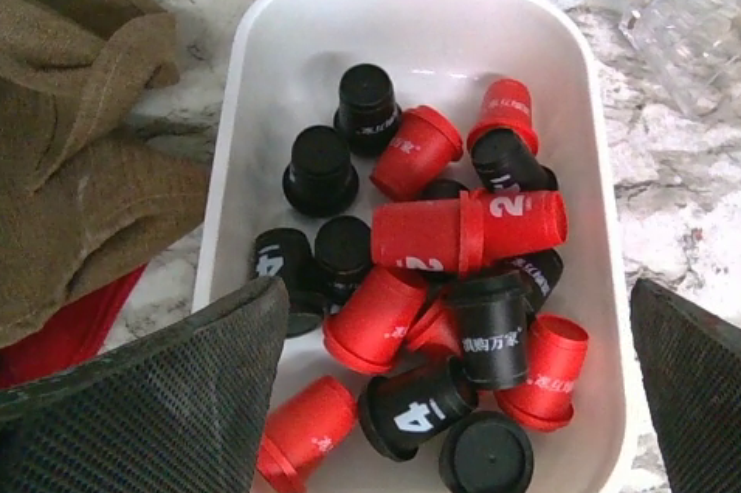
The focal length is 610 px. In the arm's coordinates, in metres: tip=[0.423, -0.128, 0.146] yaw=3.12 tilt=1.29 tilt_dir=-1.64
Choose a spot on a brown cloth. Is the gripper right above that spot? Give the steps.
Brown cloth: pixel (76, 203)
Going straight down, the gripper lands at: (406, 365)
Gap right in the picture ≈ -0.139 m
Gap up in the picture ≈ 0.061 m
Picture right, in the arm's axes = (cos(yaw), sin(yaw)) = (cos(3.12), sin(3.12)) = (-1.000, 0.022)
Picture up, in the arm's axes = (-sin(yaw), cos(yaw)) = (-0.022, -1.000)
Move = gap right × picture right + gap up × picture up = -0.139 × (-1.000, 0.022) + 0.061 × (-0.022, -1.000) = (0.138, -0.064) m
Target = tip + move = (0.423, -0.128) + (0.138, -0.064) = (0.561, -0.192) m
Distance to move = √(0.138² + (-0.064)²) = 0.152 m
Lined up (within 0.02 m)? 0.152 ≥ 0.02, so no
